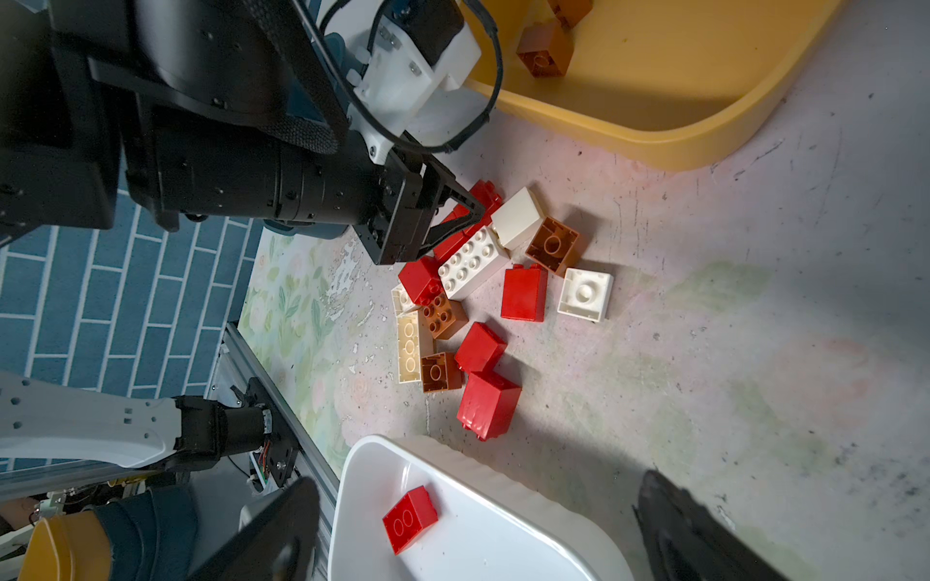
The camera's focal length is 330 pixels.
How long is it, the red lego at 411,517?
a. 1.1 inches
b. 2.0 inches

b. 2.0 inches

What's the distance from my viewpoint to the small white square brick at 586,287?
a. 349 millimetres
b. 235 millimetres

b. 235 millimetres

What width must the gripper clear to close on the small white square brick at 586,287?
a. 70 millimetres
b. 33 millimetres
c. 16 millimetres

b. 33 millimetres

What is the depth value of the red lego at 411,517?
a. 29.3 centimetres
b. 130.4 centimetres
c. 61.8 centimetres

a. 29.3 centimetres

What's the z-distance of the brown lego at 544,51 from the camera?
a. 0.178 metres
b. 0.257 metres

b. 0.257 metres

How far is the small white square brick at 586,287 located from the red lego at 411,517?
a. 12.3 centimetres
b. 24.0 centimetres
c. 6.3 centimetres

b. 24.0 centimetres

